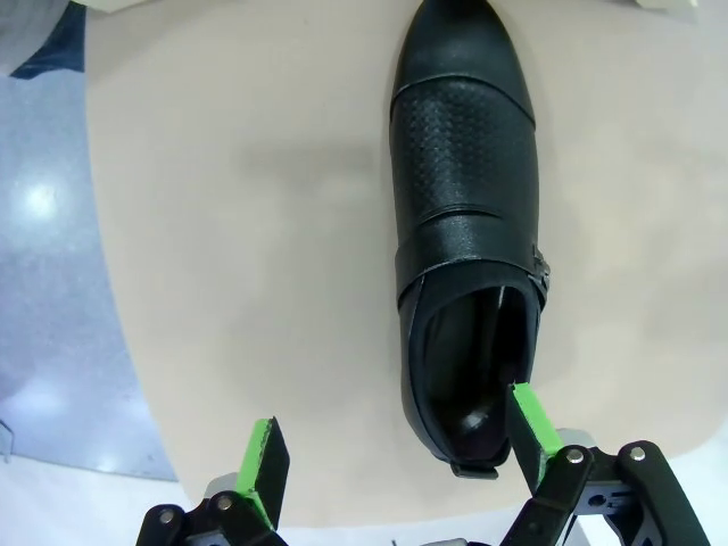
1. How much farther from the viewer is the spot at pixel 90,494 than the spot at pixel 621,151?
132.5 centimeters
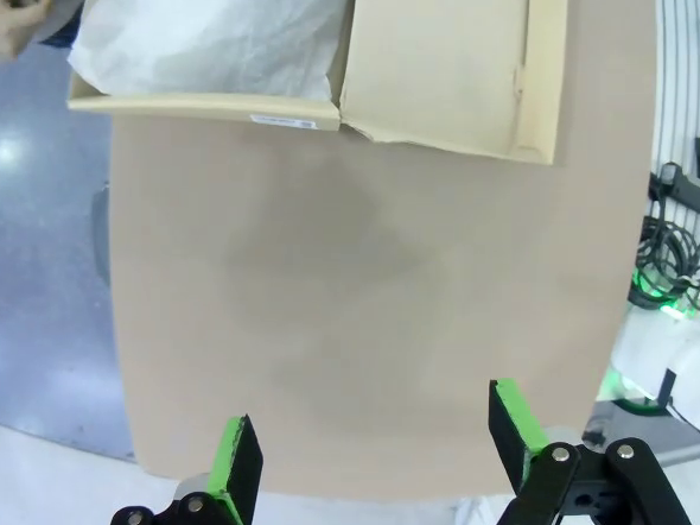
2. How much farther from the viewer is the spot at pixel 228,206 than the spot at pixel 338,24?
5.9 centimeters
